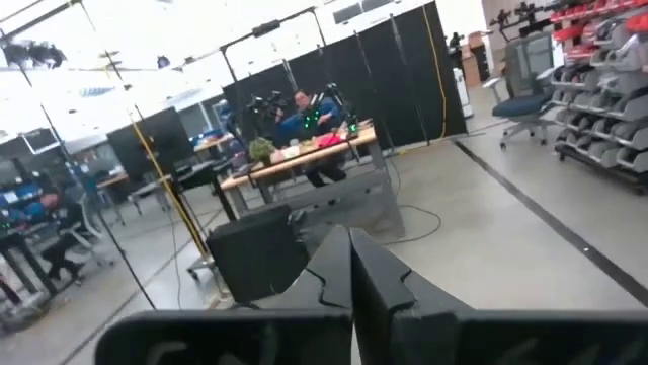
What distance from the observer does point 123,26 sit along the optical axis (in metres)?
3.79

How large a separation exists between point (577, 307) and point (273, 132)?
7.874 feet

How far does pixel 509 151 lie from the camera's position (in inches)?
141.25

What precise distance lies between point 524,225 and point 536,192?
1.756ft

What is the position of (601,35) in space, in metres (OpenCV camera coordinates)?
(1.932, -1.024, 2.211)

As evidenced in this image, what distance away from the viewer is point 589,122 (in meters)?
2.58

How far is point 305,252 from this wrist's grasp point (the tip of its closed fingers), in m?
2.39

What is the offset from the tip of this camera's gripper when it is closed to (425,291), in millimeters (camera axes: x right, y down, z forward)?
(10, 3, -45)

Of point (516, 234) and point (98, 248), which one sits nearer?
point (516, 234)

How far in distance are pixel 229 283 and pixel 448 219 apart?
1835 millimetres

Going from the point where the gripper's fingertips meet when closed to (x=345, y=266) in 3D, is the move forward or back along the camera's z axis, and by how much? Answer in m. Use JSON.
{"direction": "back", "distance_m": 0.033}

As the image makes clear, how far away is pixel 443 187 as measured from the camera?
3324mm

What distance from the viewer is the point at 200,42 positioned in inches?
157.17

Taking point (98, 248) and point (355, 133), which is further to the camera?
point (98, 248)

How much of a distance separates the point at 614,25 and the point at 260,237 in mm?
2764

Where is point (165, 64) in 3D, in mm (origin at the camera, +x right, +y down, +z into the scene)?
(-1936, -1506, 4031)

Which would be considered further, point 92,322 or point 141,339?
point 92,322

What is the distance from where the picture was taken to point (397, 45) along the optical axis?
12.825ft

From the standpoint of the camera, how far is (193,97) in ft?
13.65

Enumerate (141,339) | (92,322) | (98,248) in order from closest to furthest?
(141,339), (92,322), (98,248)

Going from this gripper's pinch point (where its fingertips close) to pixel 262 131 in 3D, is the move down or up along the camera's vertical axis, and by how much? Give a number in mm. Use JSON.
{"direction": "up", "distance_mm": 502}

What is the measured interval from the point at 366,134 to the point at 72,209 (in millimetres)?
3969

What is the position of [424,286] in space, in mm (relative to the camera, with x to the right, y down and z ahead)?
(21, 21, 66)

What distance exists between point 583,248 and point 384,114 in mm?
2645

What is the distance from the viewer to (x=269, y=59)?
3508mm

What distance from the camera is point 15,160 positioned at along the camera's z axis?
380.5 centimetres

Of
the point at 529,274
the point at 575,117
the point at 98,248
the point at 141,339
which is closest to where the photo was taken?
the point at 141,339
